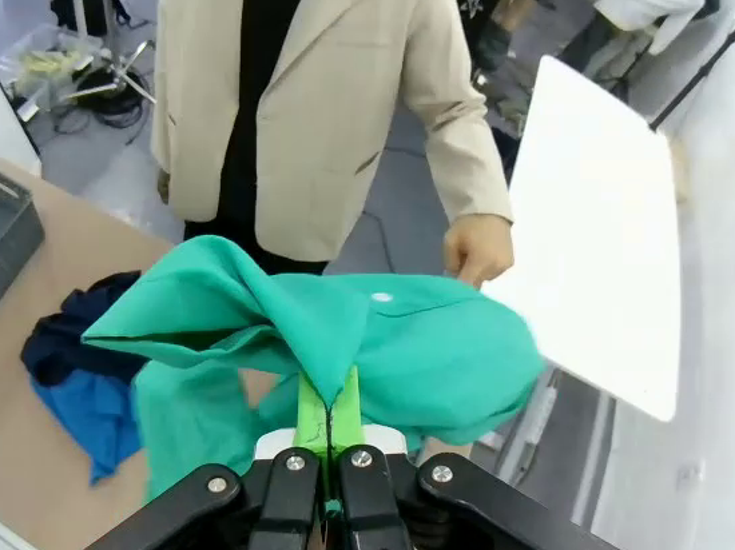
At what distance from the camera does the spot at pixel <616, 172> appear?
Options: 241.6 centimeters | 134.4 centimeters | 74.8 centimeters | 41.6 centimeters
134.4 centimeters
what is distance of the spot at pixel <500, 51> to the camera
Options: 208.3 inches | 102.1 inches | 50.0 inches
102.1 inches
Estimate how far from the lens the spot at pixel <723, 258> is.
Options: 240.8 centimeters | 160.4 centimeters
160.4 centimeters
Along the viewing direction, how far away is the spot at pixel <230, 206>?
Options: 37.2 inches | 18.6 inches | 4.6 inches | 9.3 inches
37.2 inches
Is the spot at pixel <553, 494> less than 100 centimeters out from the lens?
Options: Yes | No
No
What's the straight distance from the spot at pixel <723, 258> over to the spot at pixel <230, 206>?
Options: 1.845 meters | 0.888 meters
1.845 meters
